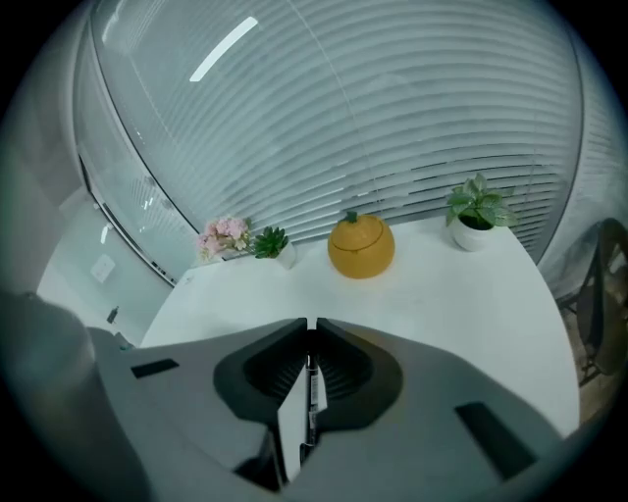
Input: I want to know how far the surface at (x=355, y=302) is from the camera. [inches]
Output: Estimated at 7.4 in.
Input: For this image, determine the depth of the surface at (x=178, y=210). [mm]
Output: Approximately 372 mm.
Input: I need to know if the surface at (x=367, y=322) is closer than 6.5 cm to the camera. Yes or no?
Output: No.
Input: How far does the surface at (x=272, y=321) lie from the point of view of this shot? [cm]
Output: Roughly 22.4 cm.
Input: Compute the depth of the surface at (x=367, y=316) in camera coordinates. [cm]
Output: Approximately 16.7 cm.
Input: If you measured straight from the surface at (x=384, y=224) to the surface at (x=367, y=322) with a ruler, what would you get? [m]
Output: Best guess: 0.128 m.
